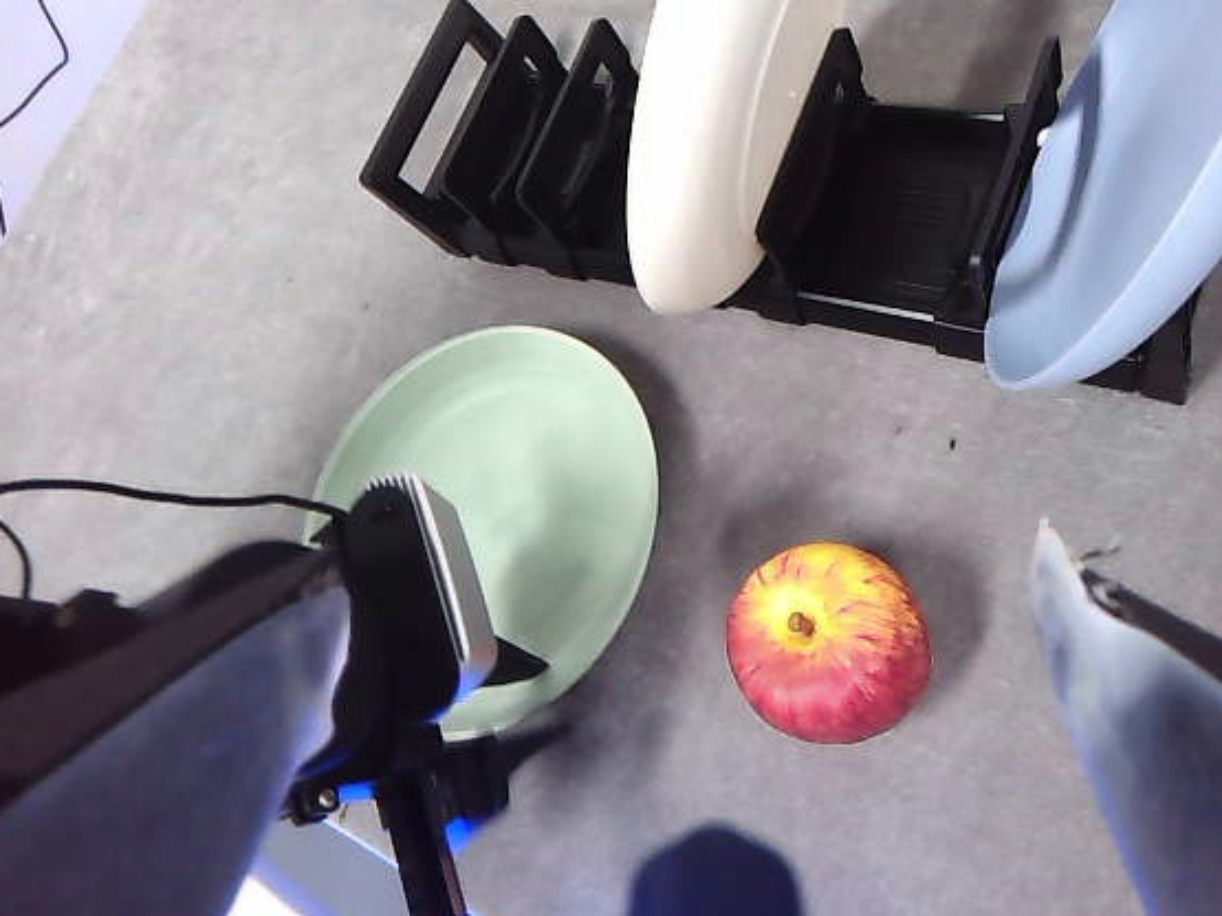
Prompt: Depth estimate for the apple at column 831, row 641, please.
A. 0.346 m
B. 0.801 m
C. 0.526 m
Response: A

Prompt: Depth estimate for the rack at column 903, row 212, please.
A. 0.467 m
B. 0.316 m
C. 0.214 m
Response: A

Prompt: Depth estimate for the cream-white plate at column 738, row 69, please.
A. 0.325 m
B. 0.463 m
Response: A

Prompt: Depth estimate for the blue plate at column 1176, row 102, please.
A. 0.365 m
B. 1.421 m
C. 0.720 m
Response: A

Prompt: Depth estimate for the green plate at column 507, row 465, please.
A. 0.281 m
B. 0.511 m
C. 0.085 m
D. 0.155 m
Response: B

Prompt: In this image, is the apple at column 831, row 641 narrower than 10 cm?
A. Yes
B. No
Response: A

